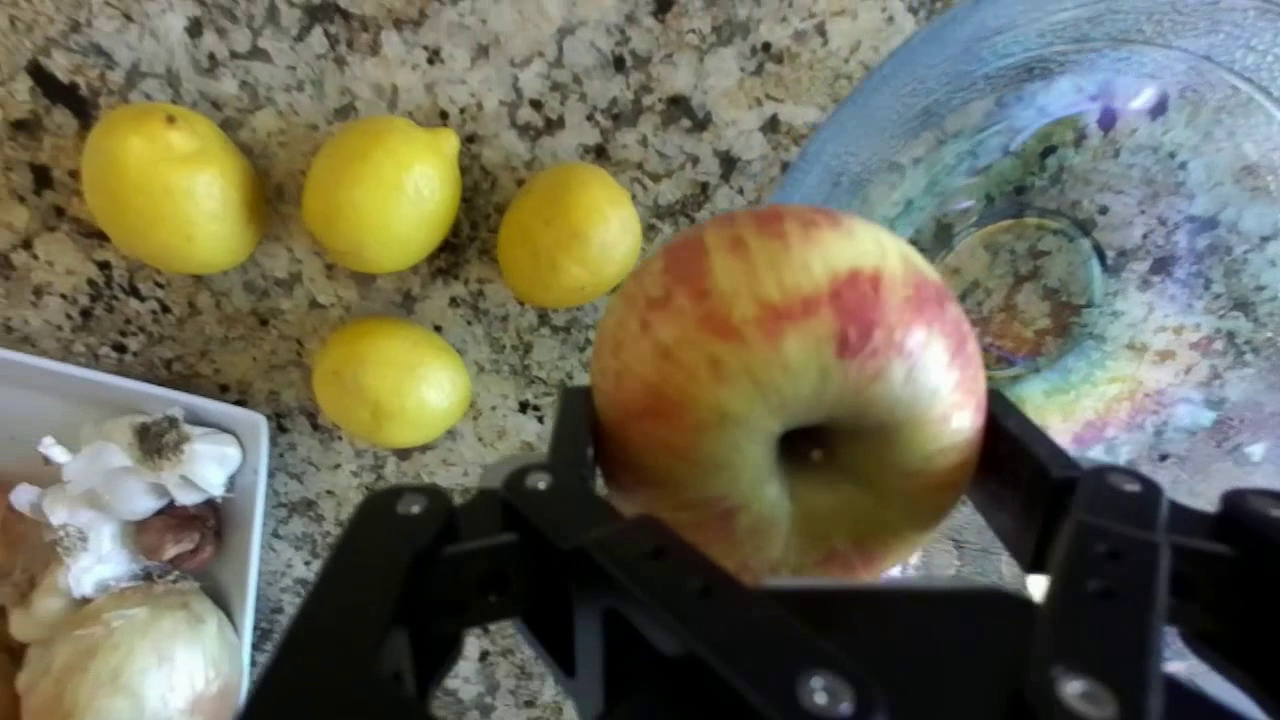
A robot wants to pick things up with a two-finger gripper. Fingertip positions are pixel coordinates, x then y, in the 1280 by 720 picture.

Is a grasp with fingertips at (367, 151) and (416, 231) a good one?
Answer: No

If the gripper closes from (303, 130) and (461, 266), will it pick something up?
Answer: Yes

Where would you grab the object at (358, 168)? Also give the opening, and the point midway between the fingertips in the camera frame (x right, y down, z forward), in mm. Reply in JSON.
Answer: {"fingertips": [[337, 100], [442, 276]], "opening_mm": 81, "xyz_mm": [-106, -72, 309]}

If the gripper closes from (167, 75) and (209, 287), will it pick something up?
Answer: Yes

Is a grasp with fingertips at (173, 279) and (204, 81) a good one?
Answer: Yes

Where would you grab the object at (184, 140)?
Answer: [[144, 81], [226, 283]]

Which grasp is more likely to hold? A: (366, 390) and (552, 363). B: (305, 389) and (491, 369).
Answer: B

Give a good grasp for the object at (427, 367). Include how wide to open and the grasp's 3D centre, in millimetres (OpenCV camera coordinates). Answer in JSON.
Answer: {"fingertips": [[308, 326], [482, 422]], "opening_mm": 89, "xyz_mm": [-115, 6, 341]}

